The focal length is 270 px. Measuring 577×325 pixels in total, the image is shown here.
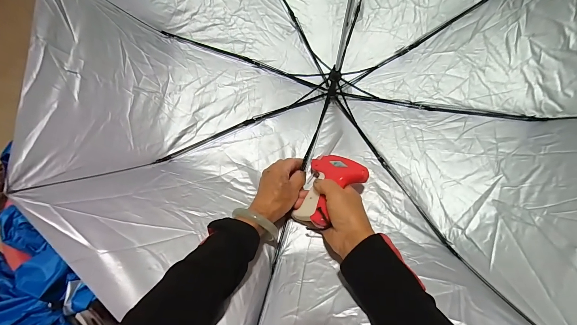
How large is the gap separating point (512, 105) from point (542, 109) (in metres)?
0.04

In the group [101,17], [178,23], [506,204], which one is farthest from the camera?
[178,23]

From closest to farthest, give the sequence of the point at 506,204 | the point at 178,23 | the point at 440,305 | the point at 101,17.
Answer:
the point at 440,305
the point at 506,204
the point at 101,17
the point at 178,23

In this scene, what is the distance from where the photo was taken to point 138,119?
445 mm

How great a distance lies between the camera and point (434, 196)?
1.397 feet

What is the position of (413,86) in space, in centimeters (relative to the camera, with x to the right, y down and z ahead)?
(23.0, -13.9, 49.6)

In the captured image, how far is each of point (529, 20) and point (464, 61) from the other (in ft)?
0.36

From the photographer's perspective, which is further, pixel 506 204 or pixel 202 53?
pixel 202 53

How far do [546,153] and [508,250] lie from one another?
0.514 ft

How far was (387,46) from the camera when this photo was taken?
0.53 m

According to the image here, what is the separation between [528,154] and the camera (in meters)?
0.40

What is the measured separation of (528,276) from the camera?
33.1 centimetres

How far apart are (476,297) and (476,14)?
0.48m

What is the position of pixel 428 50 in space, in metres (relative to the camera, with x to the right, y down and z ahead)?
(0.263, -0.211, 0.505)

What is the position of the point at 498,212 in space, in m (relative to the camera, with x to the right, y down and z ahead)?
(0.298, 0.072, 0.383)

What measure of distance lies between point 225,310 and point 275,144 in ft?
0.90

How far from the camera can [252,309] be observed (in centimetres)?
34.0

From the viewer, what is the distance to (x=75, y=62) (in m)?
0.41

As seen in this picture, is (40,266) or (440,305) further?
(40,266)

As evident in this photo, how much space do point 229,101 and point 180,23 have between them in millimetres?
178

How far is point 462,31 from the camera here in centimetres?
49.2

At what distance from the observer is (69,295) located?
41.3cm

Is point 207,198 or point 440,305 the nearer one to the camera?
point 440,305
